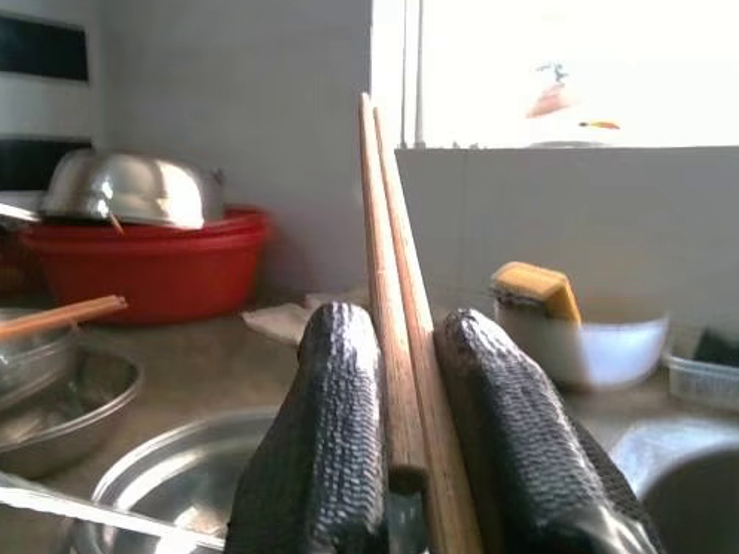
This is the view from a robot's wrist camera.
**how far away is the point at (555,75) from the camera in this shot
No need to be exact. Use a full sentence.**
From where the picture was taken, the point at (555,75) is about 0.79m away.

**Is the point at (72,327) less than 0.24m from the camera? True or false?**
false

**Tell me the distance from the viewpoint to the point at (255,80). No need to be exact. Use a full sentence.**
The point at (255,80) is at a depth of 0.82m.

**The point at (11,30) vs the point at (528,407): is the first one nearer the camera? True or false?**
false

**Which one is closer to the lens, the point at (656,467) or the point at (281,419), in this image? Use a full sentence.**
Looking at the point at (656,467) and the point at (281,419), the camera sits closer to the point at (281,419).

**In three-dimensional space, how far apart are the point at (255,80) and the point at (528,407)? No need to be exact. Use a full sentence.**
The 3D distance between the point at (255,80) and the point at (528,407) comes to 0.82m.

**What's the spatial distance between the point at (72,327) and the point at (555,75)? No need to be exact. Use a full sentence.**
The point at (555,75) lies at a distance from the point at (72,327) of about 0.67m.

